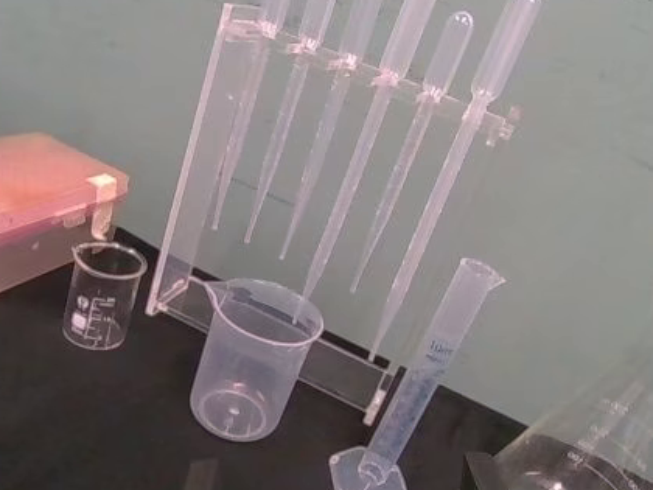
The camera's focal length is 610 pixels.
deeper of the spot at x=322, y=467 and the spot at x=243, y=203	the spot at x=243, y=203
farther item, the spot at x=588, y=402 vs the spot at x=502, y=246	the spot at x=502, y=246
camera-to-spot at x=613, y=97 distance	56 centimetres
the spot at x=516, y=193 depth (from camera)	61 centimetres
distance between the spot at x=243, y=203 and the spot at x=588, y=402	46 centimetres
